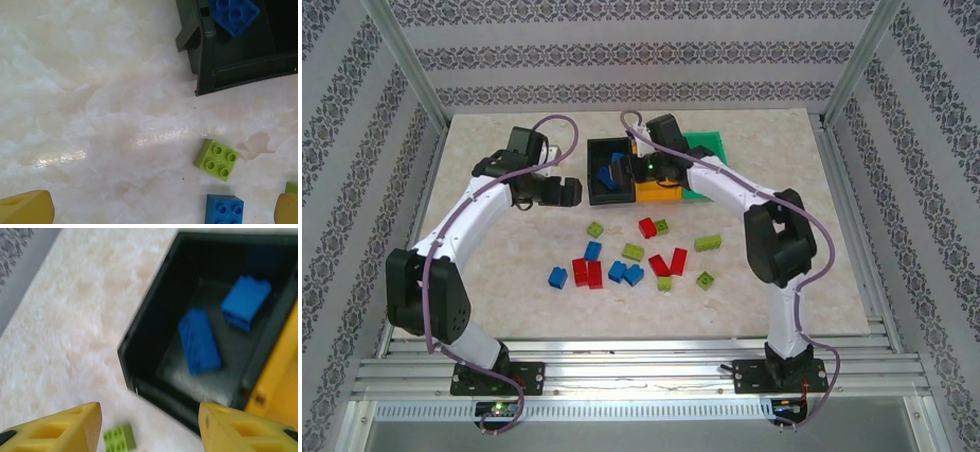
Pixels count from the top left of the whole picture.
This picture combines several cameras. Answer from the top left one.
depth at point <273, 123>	256mm.
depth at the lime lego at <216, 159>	226mm.
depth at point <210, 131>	248mm.
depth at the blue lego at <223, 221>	224mm.
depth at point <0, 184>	223mm.
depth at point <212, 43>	177mm.
